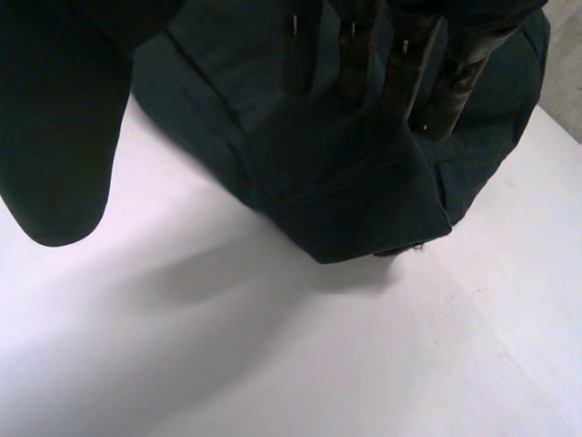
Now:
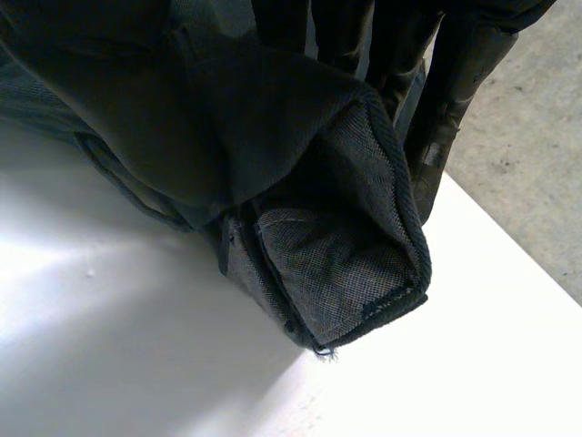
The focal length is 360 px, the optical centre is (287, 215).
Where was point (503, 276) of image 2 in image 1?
out of view
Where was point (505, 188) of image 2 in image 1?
out of view
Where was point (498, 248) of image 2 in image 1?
out of view
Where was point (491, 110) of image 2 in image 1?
out of view
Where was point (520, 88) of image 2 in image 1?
out of view
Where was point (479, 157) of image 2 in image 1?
out of view
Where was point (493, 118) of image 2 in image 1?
out of view
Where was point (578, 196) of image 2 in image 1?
out of view
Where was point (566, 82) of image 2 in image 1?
out of view
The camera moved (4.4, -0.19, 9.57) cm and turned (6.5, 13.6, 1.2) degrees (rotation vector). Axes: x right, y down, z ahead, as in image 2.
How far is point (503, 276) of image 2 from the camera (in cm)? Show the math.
Same point in image 1: out of view, so can't triangulate
Estimated depth ≈ 49.8 cm
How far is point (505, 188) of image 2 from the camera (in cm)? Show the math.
Same point in image 1: out of view, so can't triangulate
Estimated depth ≈ 59.1 cm
